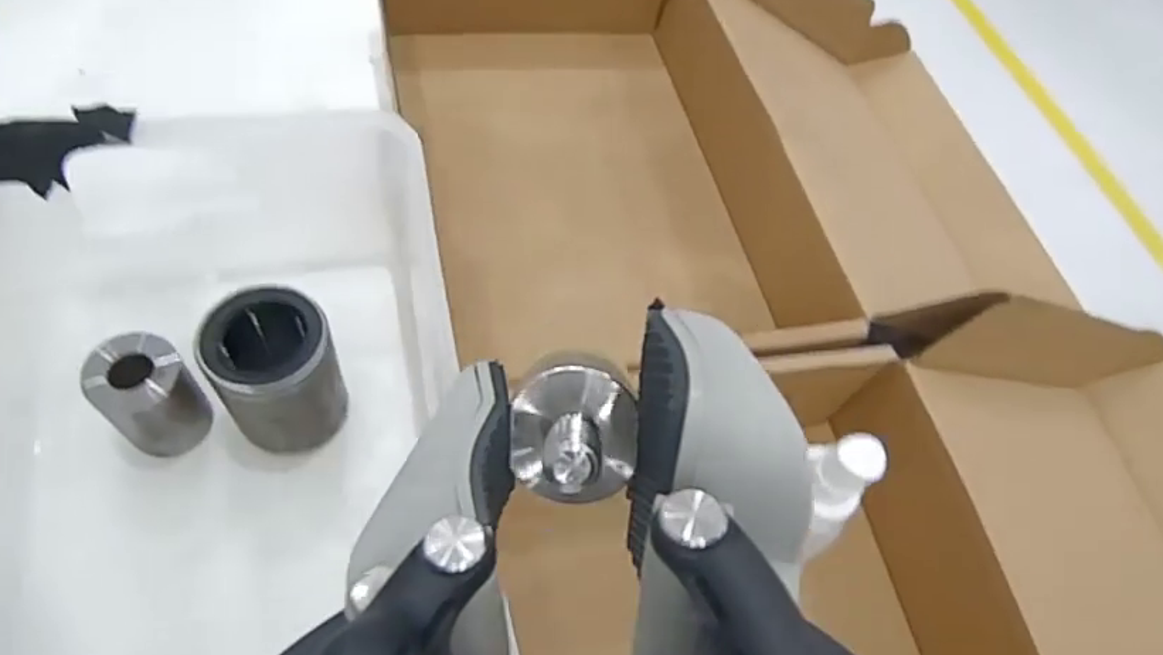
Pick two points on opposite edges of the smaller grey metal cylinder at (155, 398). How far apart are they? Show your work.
Physical span ≈ 6.0 cm
Edges: (100, 343), (199, 442)
Span in pixels = √((199 - 100)² + (442 - 343)²) = 140 px
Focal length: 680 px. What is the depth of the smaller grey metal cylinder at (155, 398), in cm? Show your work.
Depth = focal length · physical span / span in pixels = 680 · 6.0 / 140 = 29.1 cm
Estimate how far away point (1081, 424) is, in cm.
41.2
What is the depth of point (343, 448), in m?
0.331
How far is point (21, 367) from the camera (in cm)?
31.6
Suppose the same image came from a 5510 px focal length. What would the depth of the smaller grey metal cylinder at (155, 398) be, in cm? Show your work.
Depth = focal length · physical span / span in pixels = 5510 · 6.0 / 140 = 236.1 cm
